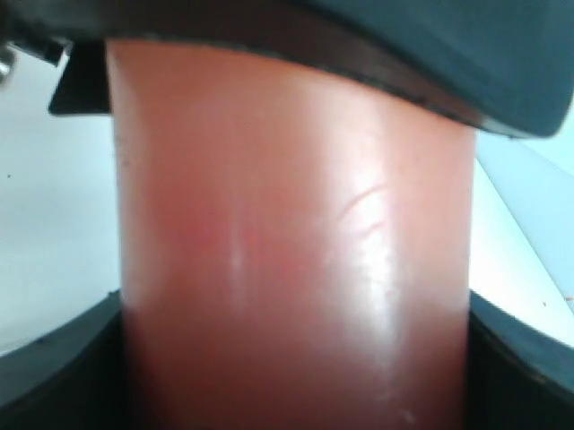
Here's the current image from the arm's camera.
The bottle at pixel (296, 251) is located 6.0 cm from the end effector's fingertips.
